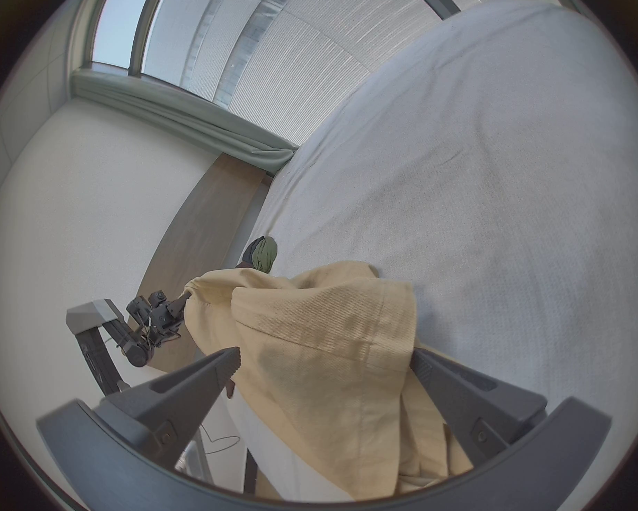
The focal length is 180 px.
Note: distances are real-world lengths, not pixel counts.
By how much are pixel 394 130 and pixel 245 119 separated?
1.168 metres

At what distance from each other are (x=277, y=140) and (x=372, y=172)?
3.718ft

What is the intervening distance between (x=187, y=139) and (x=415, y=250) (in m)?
1.745

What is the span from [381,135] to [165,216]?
1241mm

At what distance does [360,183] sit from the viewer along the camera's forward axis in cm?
28.5

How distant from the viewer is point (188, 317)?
26.7 cm

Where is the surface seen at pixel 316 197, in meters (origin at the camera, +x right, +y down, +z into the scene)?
(-0.006, -0.142, 0.424)

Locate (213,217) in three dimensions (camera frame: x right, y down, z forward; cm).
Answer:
(-67.0, -24.0, 102.6)

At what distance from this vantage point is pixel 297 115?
1020 millimetres

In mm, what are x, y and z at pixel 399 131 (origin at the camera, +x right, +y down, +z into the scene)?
(134, -209, 249)

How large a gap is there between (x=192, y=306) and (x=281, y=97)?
4.198 feet

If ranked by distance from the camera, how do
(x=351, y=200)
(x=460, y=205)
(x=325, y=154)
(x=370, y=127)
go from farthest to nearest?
1. (x=325, y=154)
2. (x=370, y=127)
3. (x=351, y=200)
4. (x=460, y=205)

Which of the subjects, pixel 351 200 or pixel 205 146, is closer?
pixel 351 200

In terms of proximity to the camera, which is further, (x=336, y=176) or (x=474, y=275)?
(x=336, y=176)

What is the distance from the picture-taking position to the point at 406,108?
25.7 cm

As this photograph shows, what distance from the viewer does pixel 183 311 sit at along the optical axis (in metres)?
0.318

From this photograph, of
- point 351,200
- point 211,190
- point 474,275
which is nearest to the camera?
point 474,275

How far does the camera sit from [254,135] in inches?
41.65

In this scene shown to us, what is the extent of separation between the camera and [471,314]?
95 millimetres

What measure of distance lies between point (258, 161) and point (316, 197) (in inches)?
40.04

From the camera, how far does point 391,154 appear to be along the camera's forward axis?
243 mm

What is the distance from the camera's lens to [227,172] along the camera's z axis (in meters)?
1.168

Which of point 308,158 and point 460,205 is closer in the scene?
point 460,205
